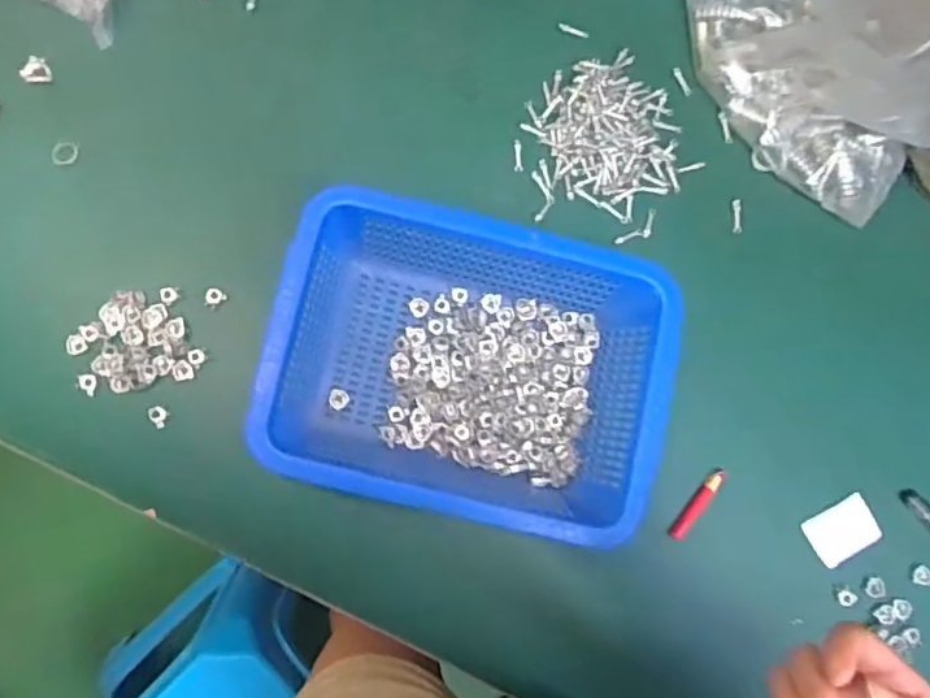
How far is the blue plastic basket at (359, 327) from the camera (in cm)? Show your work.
Edge pixels: (267, 321), (668, 417)
Real span ~ 29.3 cm
Apparent span = sqrt((668 - 267)**2 + (417 - 321)**2) = 412 px
Focal length ~ 760 px
Depth = focal length * real span / apparent span = 760 * 29.3 / 412 = 54.0 cm
